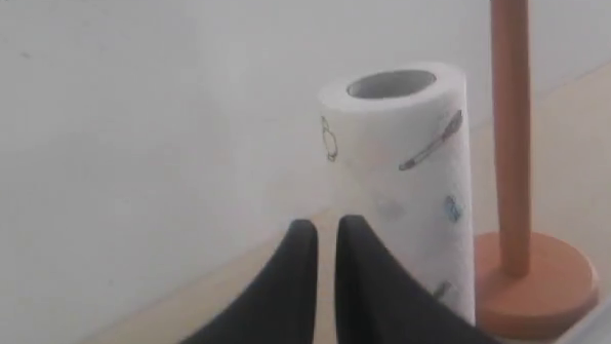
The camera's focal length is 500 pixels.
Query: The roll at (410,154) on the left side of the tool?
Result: No.
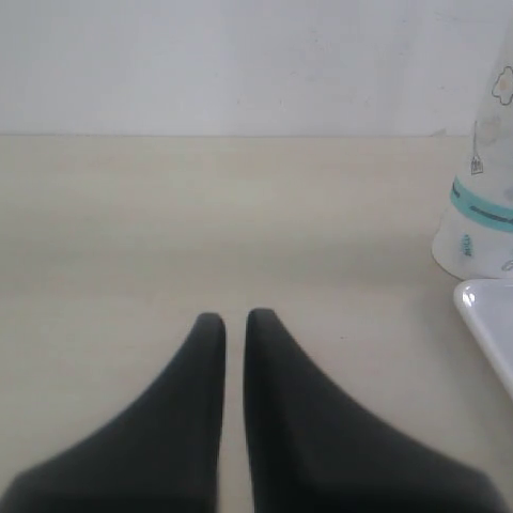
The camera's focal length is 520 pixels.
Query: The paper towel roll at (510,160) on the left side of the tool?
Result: No.
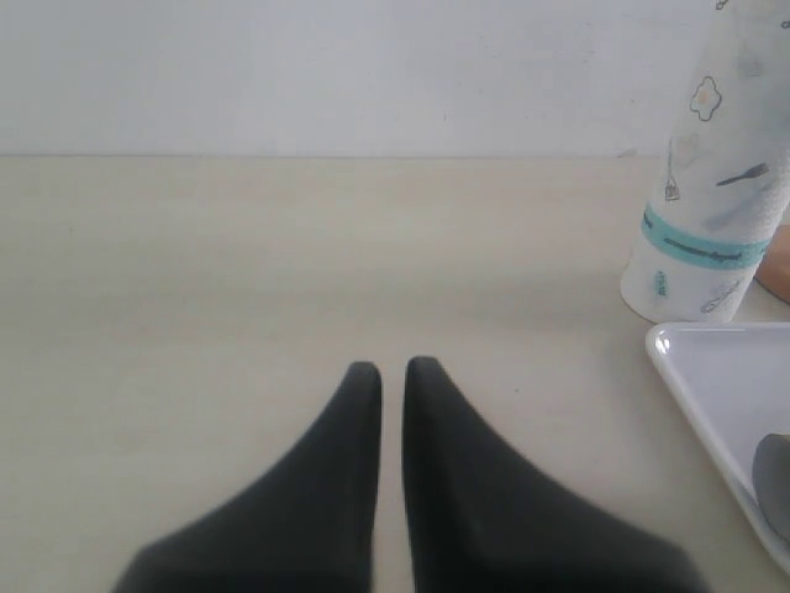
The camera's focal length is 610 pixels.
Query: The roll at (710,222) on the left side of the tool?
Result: No.
